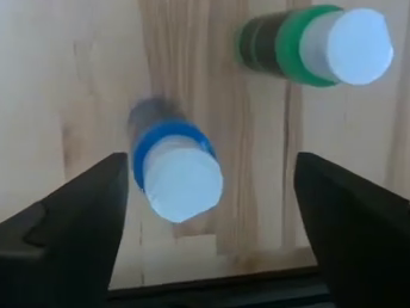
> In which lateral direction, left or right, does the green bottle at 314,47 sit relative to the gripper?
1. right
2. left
1. right
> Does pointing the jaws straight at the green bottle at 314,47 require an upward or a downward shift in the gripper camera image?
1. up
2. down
1. up
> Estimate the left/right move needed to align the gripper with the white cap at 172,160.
Left: 1.4 centimetres.
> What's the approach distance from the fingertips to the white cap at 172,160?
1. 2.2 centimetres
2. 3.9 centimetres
1. 2.2 centimetres
